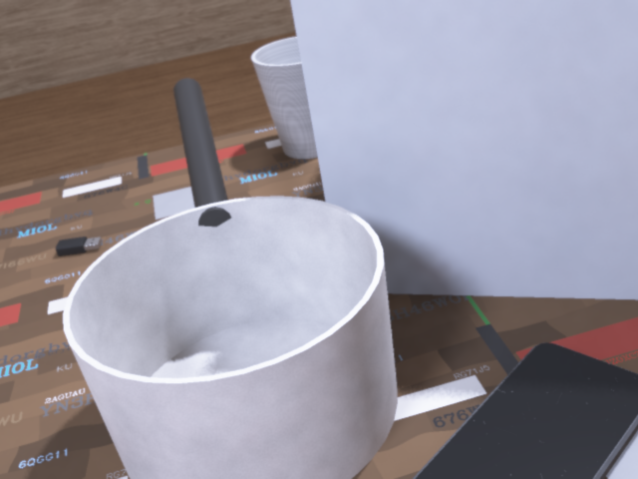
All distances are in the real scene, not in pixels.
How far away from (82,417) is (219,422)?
161 mm

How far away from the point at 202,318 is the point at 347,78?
18.3 centimetres

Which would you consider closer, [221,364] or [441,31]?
[441,31]

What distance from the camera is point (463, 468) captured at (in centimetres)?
38.9

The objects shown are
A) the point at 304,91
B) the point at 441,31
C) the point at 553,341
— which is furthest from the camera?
the point at 304,91

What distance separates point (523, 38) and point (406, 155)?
0.326 ft

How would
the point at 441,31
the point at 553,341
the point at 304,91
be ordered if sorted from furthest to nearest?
1. the point at 304,91
2. the point at 553,341
3. the point at 441,31

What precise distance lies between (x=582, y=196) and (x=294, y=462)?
23.2 cm

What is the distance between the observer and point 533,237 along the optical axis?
487mm

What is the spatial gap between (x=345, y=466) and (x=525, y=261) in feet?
0.609

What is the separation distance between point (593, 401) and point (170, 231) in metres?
0.264

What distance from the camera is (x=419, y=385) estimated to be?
1.498ft

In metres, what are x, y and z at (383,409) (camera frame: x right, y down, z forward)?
(0.034, 0.090, 0.415)

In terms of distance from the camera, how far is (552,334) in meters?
0.476

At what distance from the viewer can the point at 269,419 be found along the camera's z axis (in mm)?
360

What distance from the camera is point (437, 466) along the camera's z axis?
1.287 feet

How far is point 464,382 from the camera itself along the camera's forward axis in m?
0.453

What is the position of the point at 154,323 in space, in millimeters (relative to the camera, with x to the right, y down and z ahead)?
(-104, 53, 493)

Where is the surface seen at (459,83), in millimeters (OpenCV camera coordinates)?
(80, -90, 446)

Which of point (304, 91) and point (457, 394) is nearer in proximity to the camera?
point (457, 394)

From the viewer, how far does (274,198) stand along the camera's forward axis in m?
0.481

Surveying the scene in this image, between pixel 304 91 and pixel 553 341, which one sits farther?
pixel 304 91

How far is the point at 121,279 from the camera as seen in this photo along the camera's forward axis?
465 mm
